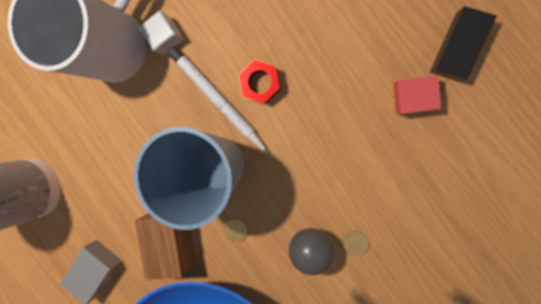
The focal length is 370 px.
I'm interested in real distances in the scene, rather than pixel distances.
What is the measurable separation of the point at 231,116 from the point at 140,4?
5.43 inches

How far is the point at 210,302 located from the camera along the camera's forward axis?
0.35 meters

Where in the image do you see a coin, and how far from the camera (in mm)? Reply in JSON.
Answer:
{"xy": [236, 230], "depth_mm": 348}

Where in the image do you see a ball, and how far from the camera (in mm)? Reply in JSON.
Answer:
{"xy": [312, 251], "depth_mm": 302}

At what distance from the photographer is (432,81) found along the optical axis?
296mm

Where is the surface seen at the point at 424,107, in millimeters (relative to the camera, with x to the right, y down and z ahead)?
(118, -34, 299)

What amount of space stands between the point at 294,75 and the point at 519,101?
17.7cm

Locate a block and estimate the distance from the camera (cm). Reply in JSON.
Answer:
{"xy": [164, 248], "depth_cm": 31.9}

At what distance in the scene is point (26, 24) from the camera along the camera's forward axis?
0.28m

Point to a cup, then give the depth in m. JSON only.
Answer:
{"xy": [186, 176], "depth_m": 0.329}

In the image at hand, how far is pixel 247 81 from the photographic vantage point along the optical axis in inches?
12.63

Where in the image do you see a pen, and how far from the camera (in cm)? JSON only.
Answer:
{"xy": [215, 97], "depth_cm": 33.1}

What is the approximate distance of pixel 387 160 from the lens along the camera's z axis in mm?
326

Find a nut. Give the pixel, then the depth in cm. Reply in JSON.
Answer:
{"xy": [248, 77], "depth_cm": 32.2}

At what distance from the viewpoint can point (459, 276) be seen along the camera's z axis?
1.071 feet

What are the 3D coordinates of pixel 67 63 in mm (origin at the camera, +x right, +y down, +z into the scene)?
(-148, -64, 262)

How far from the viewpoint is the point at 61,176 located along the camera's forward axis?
0.37 meters

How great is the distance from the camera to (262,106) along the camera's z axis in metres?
0.34
